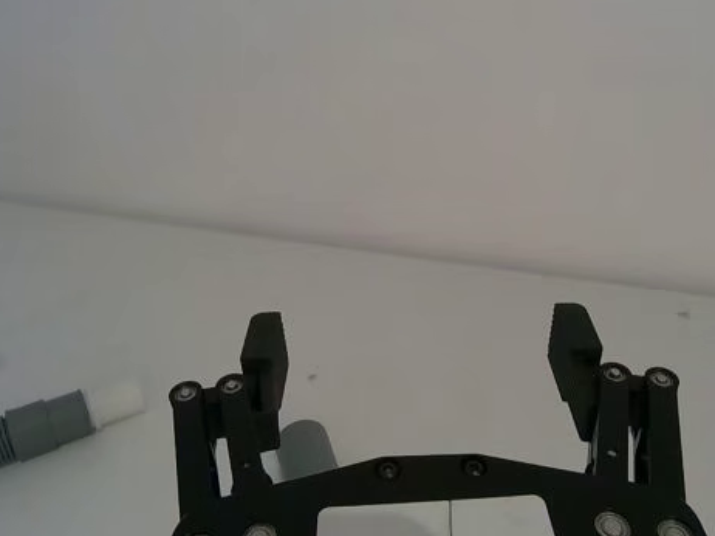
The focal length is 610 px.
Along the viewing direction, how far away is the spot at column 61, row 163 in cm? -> 51.6 cm
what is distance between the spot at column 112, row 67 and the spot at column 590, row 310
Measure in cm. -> 38.8 cm
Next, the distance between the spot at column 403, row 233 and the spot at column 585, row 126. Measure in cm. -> 15.5 cm
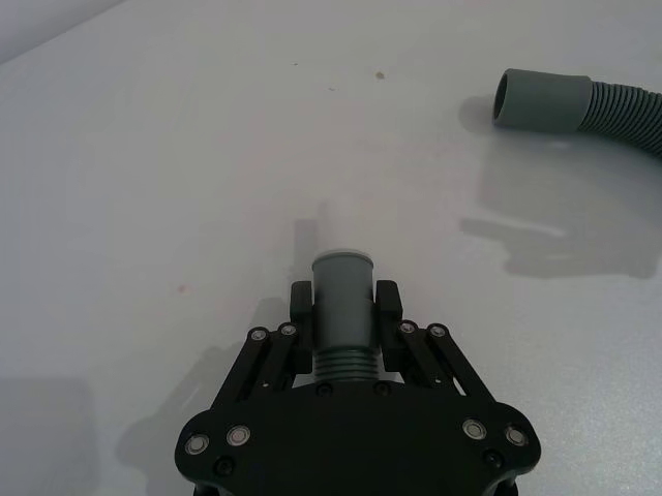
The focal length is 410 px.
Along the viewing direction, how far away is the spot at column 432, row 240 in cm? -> 18.2 cm
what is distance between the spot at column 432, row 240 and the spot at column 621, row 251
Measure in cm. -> 9.0 cm
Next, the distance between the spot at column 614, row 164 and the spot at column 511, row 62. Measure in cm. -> 8.7 cm
